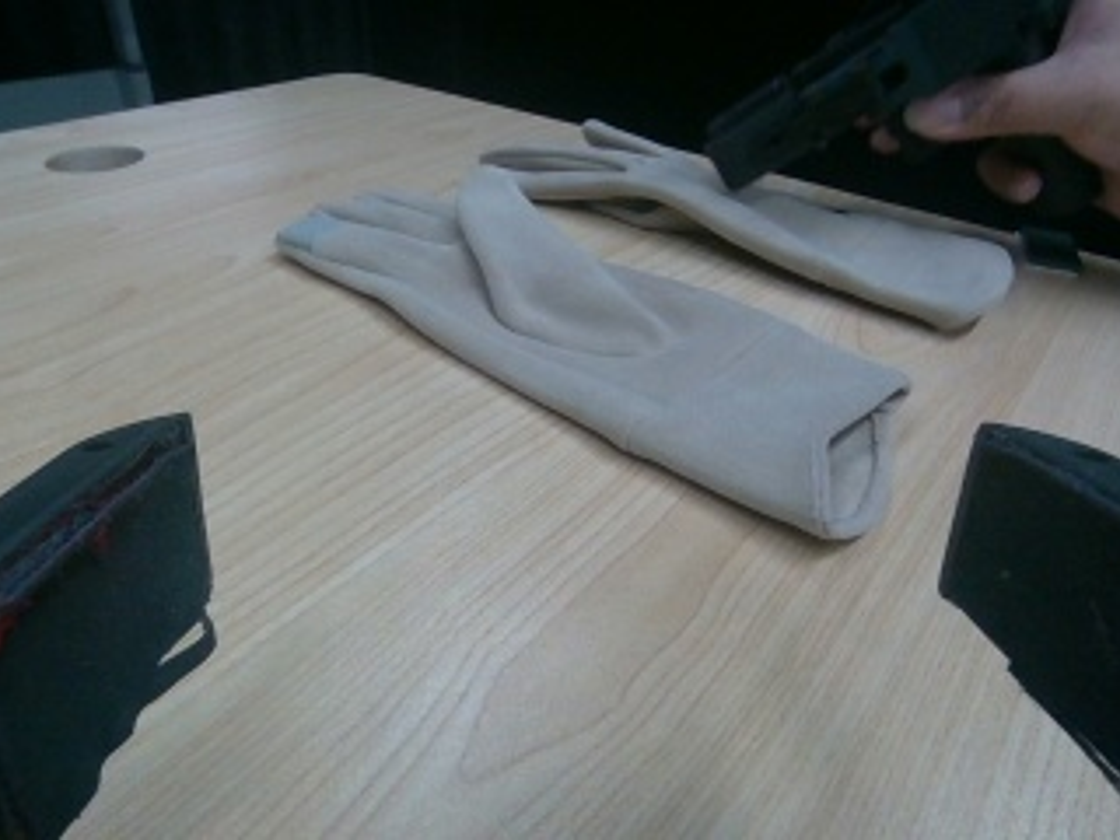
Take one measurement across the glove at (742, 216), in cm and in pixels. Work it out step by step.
True span ≈ 23.9 cm
Opposite edges: (516, 147), (1001, 296)
Span in the image = √((1001 − 516)² + (296 − 147)²) = 507 px
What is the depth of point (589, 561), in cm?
18.1
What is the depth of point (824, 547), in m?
0.188
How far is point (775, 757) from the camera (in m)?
0.141
